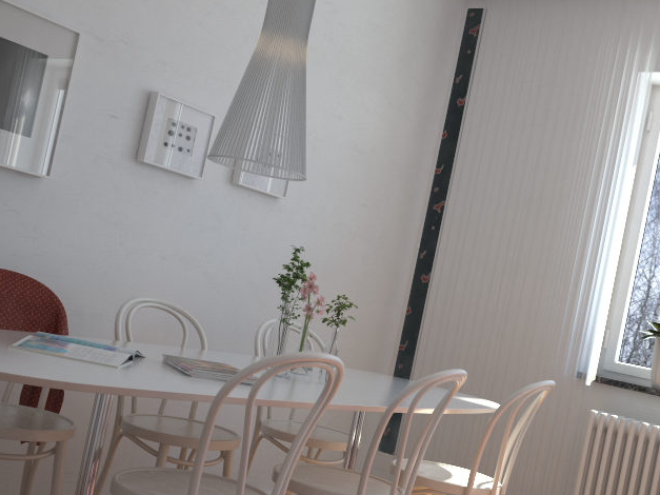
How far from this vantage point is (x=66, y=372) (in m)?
2.08

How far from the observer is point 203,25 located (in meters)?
3.83

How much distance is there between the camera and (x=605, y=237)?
4425mm

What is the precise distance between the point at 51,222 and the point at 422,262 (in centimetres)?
232

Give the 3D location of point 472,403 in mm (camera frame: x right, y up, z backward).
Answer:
(514, -566, -3331)

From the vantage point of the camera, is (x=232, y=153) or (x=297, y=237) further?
(x=297, y=237)

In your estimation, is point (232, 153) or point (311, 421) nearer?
point (311, 421)

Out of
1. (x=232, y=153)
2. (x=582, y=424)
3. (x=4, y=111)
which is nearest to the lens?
(x=232, y=153)

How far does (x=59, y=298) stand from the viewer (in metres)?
3.47

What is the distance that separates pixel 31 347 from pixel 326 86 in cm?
242

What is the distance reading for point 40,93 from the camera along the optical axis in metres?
3.26

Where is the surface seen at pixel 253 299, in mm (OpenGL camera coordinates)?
(-344, -236, -4246)

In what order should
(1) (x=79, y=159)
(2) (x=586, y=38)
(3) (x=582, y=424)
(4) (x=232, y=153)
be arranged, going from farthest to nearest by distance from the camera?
(2) (x=586, y=38)
(3) (x=582, y=424)
(1) (x=79, y=159)
(4) (x=232, y=153)

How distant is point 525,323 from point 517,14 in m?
1.66

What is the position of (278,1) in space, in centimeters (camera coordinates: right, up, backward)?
(-14, 70, -273)

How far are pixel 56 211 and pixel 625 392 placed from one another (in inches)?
105

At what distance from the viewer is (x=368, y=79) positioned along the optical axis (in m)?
4.69

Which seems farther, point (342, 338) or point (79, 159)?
point (342, 338)

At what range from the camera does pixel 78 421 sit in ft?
11.8

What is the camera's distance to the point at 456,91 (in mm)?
5205

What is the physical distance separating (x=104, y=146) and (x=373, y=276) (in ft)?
5.97

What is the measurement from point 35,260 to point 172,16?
108 cm

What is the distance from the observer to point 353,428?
3.34 meters
